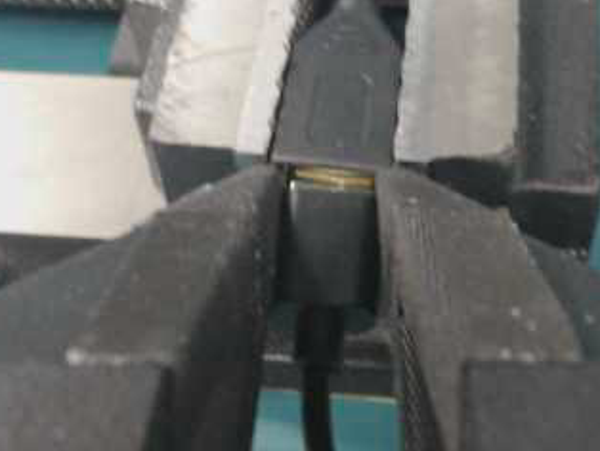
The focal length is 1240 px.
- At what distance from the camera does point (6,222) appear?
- About 21.1 centimeters
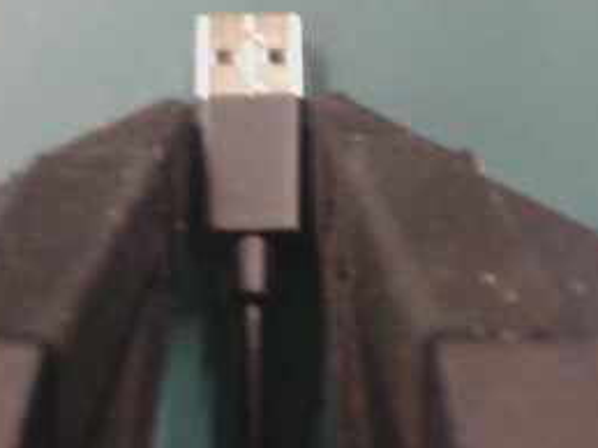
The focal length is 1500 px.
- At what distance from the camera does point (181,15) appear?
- About 16.4 centimeters
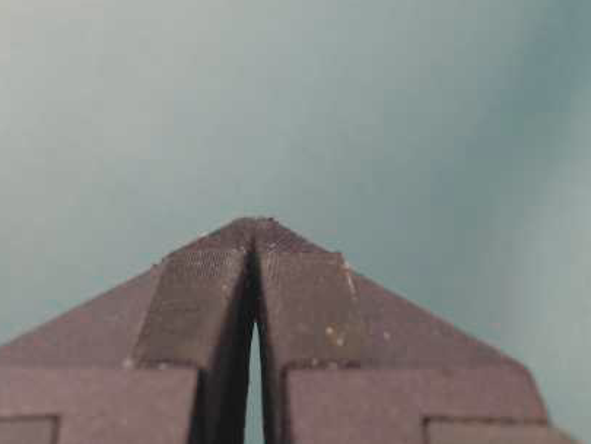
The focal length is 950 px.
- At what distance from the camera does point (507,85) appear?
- About 27.3 centimeters
